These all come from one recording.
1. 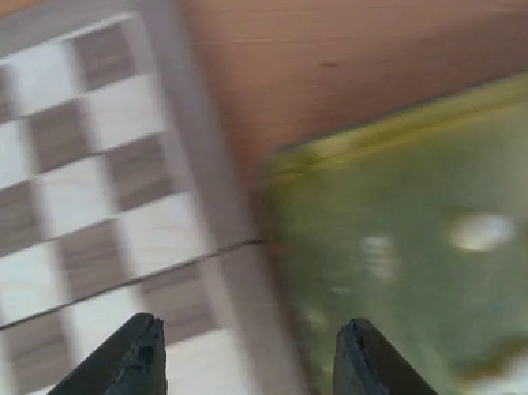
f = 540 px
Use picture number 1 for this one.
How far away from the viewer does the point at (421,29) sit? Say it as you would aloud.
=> Two hundred fifty-nine millimetres.
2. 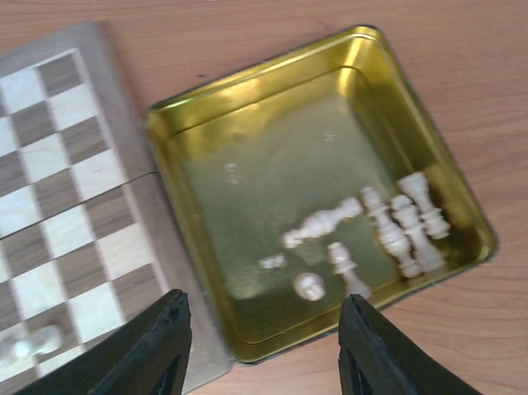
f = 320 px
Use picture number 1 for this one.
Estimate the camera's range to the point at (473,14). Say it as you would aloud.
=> Two hundred fifty-eight millimetres.
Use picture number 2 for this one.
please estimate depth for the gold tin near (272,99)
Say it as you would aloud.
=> Two hundred fifty-nine millimetres.
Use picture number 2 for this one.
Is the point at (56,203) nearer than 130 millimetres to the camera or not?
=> No.
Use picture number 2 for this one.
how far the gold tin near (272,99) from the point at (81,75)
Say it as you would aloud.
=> One hundred forty-eight millimetres.
